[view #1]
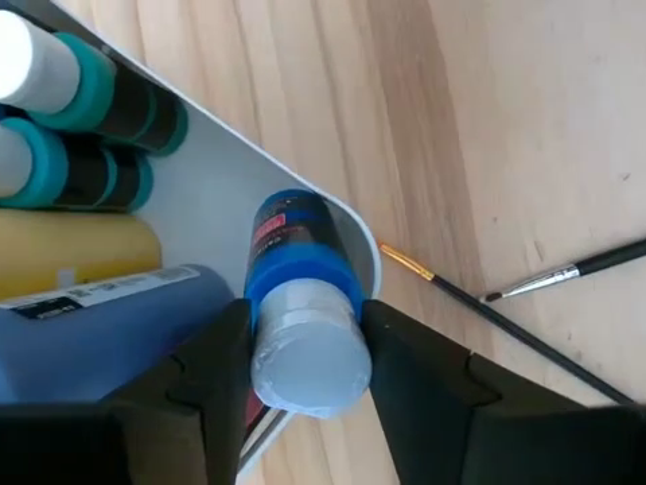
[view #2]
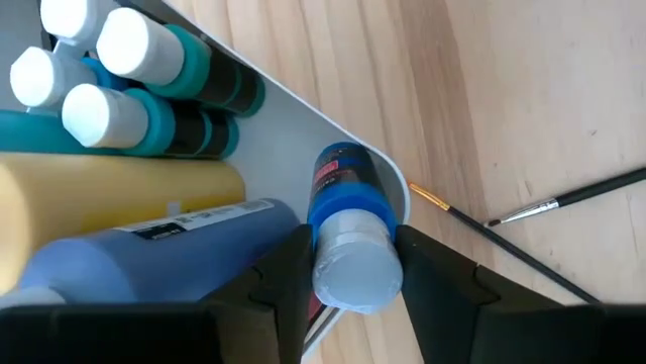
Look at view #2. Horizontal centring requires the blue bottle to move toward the right.
